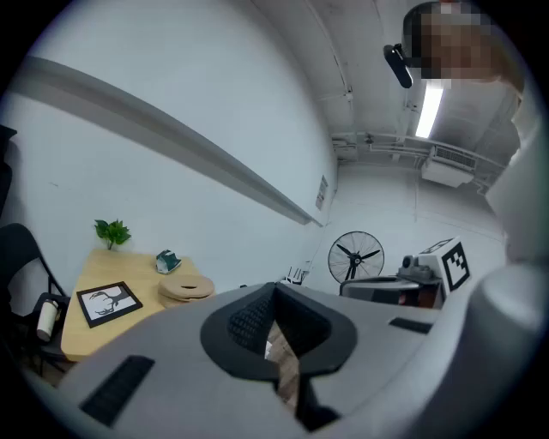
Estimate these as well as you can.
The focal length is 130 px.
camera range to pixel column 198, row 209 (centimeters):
81.8
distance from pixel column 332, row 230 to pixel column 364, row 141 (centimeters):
181.0
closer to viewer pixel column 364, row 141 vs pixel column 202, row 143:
pixel column 202, row 143
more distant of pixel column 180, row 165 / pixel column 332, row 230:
pixel column 332, row 230
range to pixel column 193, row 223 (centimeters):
80.7
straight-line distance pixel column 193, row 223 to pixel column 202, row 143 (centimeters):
52.9
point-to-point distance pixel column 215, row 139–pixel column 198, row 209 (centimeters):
47.3
